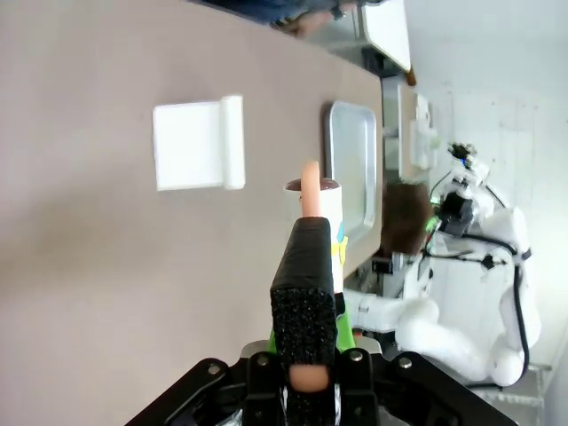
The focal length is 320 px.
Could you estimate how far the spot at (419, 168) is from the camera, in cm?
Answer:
238.8 centimetres
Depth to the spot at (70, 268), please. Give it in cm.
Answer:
30.2 centimetres
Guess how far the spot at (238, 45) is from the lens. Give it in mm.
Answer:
474 millimetres
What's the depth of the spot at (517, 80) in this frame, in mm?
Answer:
2777 millimetres
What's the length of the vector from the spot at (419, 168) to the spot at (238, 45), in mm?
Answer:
2234 millimetres
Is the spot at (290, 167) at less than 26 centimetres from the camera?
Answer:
No
